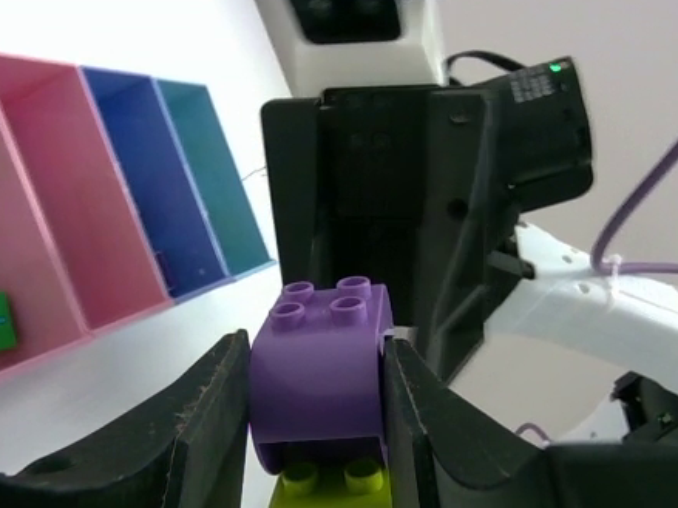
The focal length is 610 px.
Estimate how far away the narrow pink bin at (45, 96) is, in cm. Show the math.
Real span: about 17.0 cm
Opposite edges: (27, 58), (132, 317)
Span in pixels = sqrt((132 - 27)^2 + (317 - 58)^2) = 279 px
Distance from the camera = focal length * real span / span in pixels = 610 * 17.0 / 279 = 37.2 cm
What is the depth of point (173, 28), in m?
0.637
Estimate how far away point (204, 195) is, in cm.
53.8
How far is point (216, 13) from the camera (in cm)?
74.1
